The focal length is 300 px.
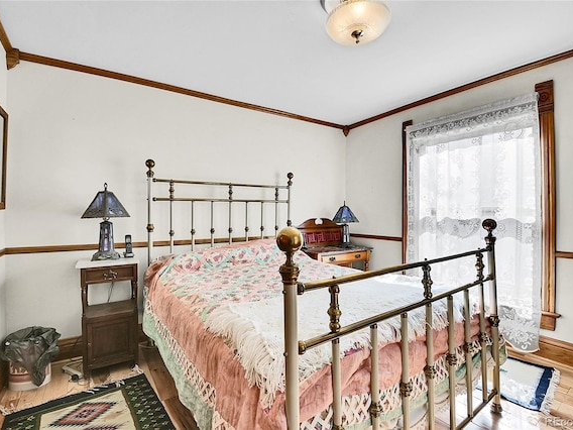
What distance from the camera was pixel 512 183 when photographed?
8.52 ft

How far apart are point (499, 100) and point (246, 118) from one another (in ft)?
8.10

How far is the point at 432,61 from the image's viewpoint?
8.11ft

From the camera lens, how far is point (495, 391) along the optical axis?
70.9 inches

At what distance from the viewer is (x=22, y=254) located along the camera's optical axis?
238 centimetres

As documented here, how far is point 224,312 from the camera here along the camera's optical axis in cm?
147

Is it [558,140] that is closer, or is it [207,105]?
[558,140]

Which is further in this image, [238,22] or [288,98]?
[288,98]

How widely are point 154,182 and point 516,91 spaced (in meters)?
3.33

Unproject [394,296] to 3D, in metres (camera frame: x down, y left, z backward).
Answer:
(0.45, -0.60, -1.69)

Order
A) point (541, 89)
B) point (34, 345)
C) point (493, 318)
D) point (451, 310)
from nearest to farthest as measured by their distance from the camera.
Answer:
1. point (451, 310)
2. point (493, 318)
3. point (34, 345)
4. point (541, 89)

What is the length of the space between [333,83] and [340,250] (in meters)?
1.84

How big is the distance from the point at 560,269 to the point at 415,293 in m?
1.58

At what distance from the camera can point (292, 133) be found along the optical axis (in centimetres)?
379

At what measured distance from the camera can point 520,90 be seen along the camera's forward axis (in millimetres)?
2625

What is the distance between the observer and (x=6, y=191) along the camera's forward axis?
230 cm

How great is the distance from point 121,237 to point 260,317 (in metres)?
1.94

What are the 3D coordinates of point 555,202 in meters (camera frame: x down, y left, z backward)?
(-0.10, -2.14, -2.42)

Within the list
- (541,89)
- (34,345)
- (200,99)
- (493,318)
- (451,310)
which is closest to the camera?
(451,310)

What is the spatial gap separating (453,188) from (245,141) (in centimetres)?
223

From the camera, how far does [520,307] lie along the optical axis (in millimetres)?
2547

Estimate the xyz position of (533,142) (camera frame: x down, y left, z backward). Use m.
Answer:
(-0.60, -2.04, -2.51)

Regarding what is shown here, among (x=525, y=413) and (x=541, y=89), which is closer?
(x=525, y=413)
